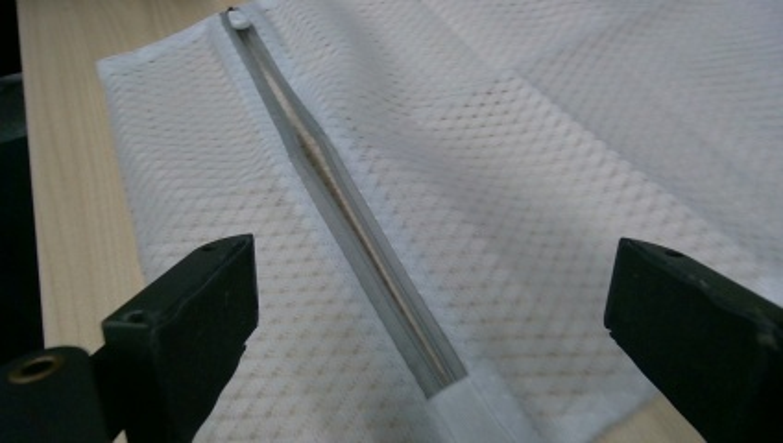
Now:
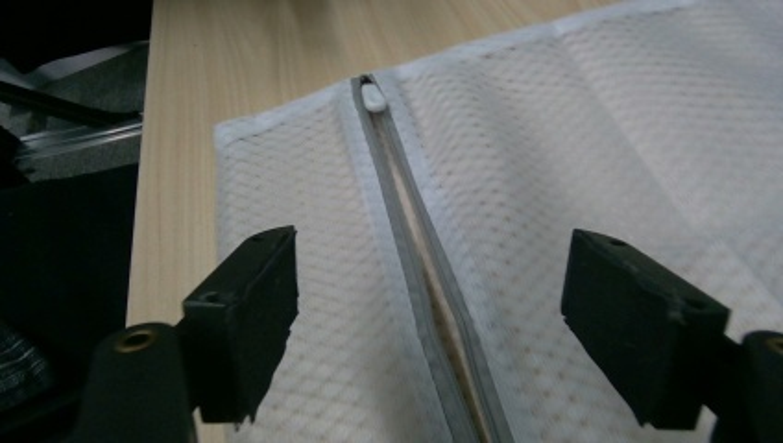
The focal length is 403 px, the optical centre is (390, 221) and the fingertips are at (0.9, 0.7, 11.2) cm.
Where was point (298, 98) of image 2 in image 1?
[174, 33]
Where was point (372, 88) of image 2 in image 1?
[236, 13]
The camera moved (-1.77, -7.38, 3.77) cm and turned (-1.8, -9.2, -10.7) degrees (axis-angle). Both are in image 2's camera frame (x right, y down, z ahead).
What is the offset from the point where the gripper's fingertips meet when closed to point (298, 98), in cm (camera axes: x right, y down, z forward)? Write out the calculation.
Same point in image 1: (174, 33)
Lens distortion: small
Without the rotation = (174, 33) rotated by (1.8, 9.2, 10.7) degrees = (285, 0)
Parallax in y = 0 − 98 = -98 px
Pixels from centre = 0 − 221 = -221 px
Depth = (focal length × move down − pixels from centre × move ahead) ÷ parallax = (403 × (-7.38) − (-221) × 3.77) ÷ (-98) = (-2974.14 − (-833.17)) ÷ (-98) = -2140.97 ÷ (-98) = 21.8 cm
Right of the camera = (x − centre x) × depth ÷ focal length = (298 − 390) × 21.8 ÷ 403 = -5.0 cm
Down from the camera = (y − centre y) × depth ÷ focal length = (98 − 221) × 21.8 ÷ 403 = -6.7 cm
Offset = (right, down, depth) − fingertips = (-5.0, -6.7, 21.8) − (0.9, 0.7, 11.2) = (-5.9, -7.4, 10.6) cm
Between the fingers? no
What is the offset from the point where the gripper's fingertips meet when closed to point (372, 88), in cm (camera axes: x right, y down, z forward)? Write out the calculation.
Same point in image 1: (236, 13)
Lens distortion: small
Without the rotation = (236, 13) rotated by (1.8, 9.2, 10.7) degrees = (345, -13)
Parallax in y = -13 − 88 = -101 px
Pixels from centre = -13 − 221 = -234 px
Depth = (focal length × move down − pixels from centre × move ahead) ÷ parallax = (403 × (-7.38) − (-234) × 3.77) ÷ (-101) = (-2974.14 − (-882.18)) ÷ (-101) = -2091.96 ÷ (-101) = 20.7 cm
Right of the camera = (x − centre x) × depth ÷ focal length = (372 − 390) × 20.7 ÷ 403 = -0.9 cm
Down from the camera = (y − centre y) × depth ÷ focal length = (88 − 221) × 20.7 ÷ 403 = -6.8 cm
Offset = (right, down, depth) − fingertips = (-0.9, -6.8, 20.7) − (0.9, 0.7, 11.2) = (-1.8, -7.5, 9.5) cm
Between the fingers? no
